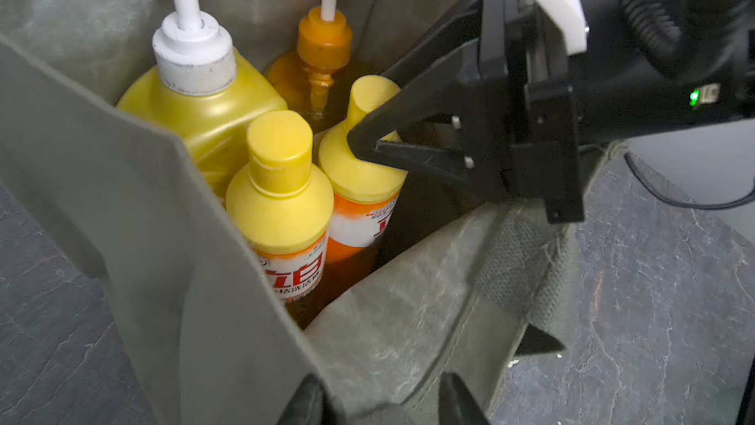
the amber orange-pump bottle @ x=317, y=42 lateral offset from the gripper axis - 0.039 m to the left
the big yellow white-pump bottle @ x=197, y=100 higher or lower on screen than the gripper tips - Higher
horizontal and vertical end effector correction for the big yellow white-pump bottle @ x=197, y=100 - 0.089 m to the left; 0.037 m up
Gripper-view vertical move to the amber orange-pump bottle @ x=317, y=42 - Up
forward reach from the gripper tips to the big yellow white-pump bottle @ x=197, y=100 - 0.115 m
